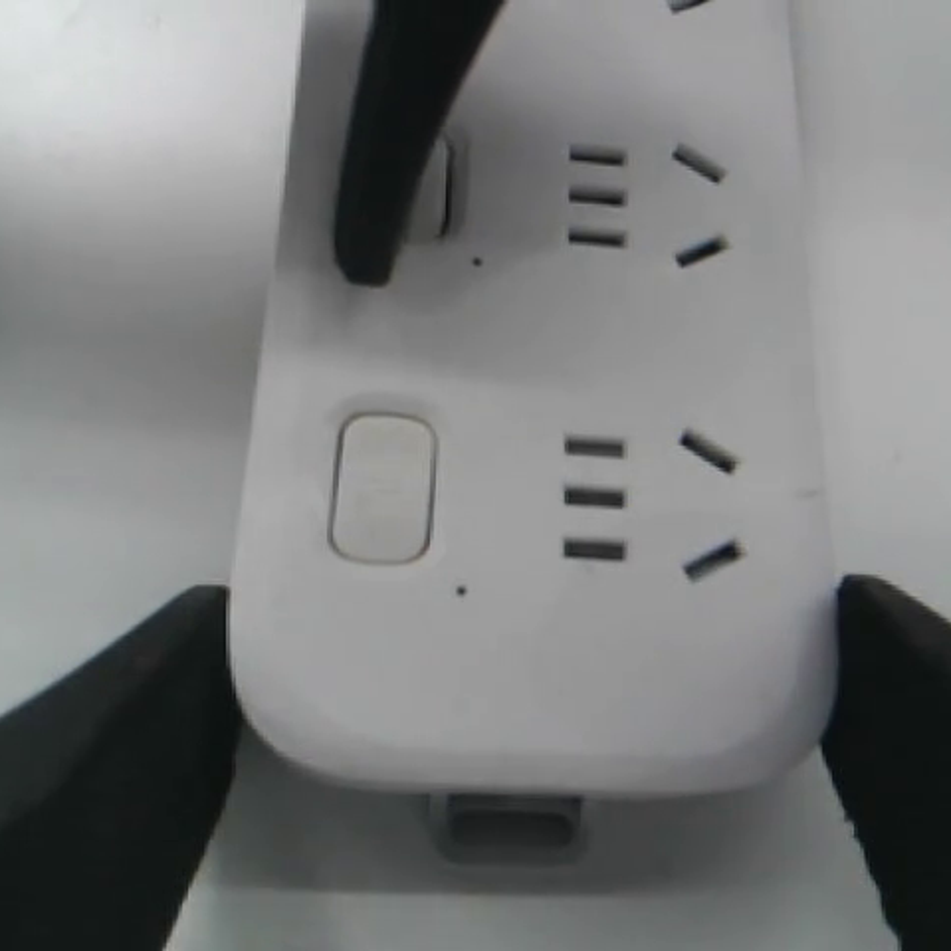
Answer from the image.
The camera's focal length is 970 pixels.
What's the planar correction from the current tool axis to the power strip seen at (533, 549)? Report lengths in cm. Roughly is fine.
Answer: left by 0 cm, up by 2 cm
